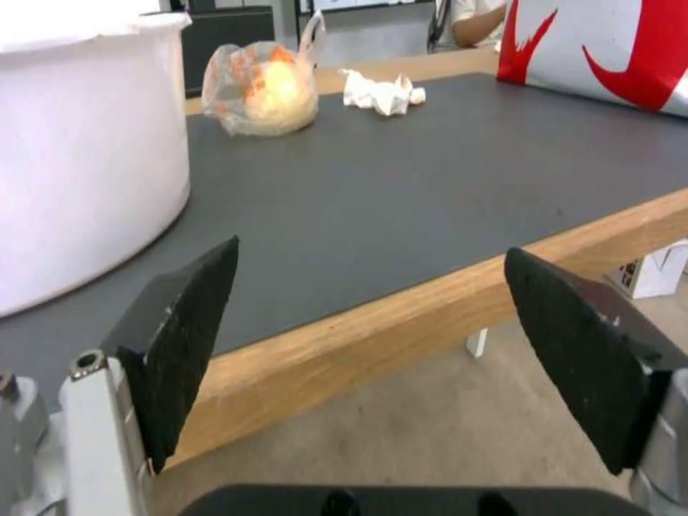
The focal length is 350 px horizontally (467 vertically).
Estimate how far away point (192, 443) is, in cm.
13.6
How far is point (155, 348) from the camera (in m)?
0.078
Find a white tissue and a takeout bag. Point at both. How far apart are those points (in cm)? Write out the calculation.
White tissue: pixel (390, 99), depth ≈ 40.4 cm
Takeout bag: pixel (617, 51), depth ≈ 37.3 cm
Difference across the image ≈ 24.2 cm
Depth difference = 40.4 − 37.3 = 3.1 cm
Distance = √(difference across the image² + depth difference²) = √(24.2² + 3.1²) = 24.4 cm
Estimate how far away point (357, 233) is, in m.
0.213
